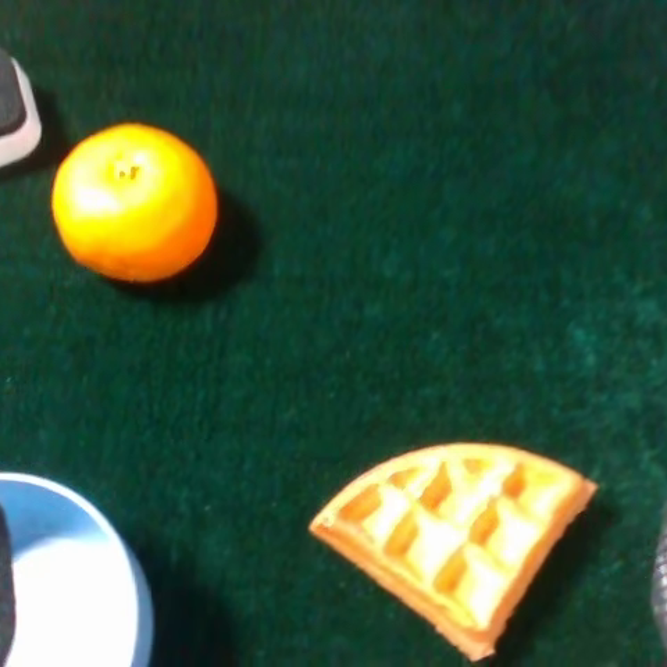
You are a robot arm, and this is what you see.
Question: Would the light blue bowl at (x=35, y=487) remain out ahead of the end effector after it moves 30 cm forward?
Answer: No

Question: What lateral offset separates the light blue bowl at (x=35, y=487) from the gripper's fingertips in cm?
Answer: left by 10.9

